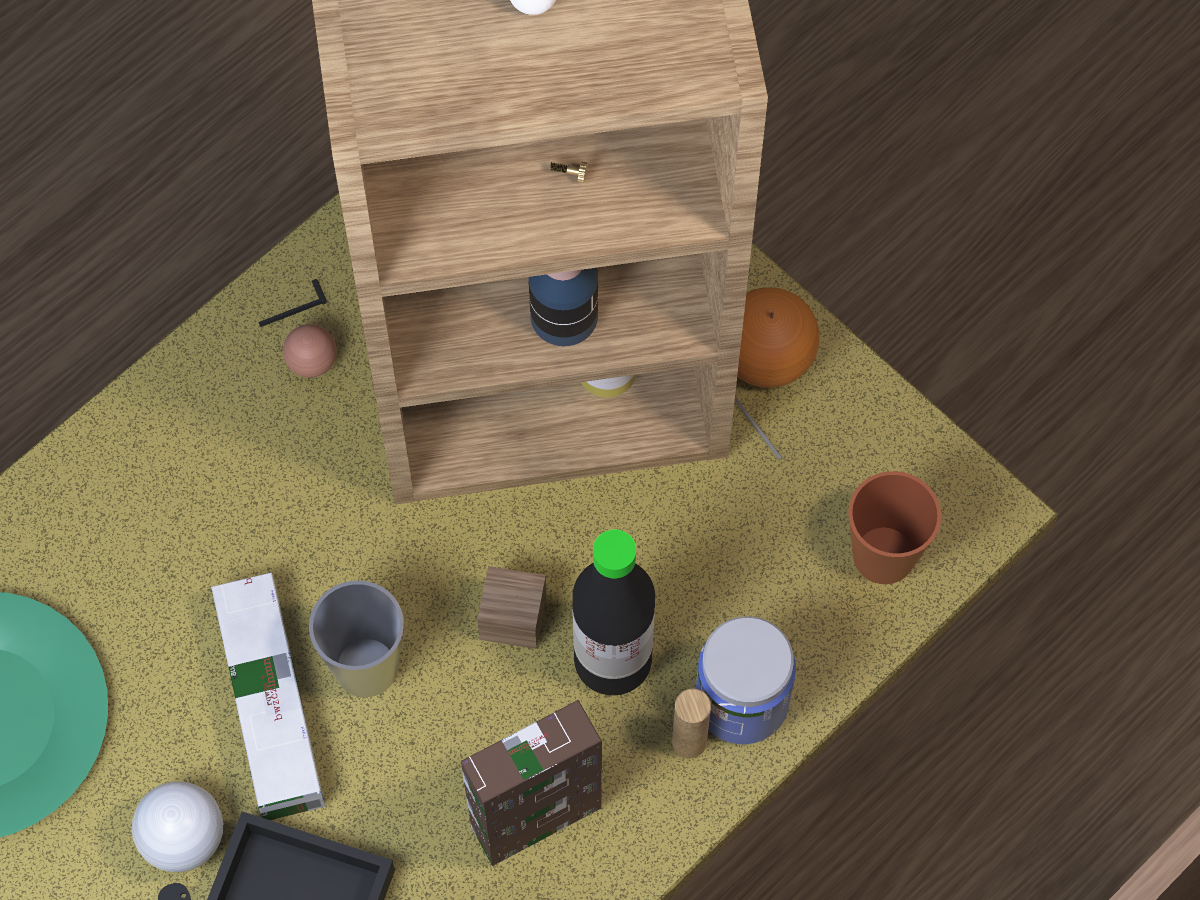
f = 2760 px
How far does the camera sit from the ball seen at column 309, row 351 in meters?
2.18
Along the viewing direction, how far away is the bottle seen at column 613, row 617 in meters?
1.97
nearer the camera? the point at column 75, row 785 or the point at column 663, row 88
point at column 663, row 88
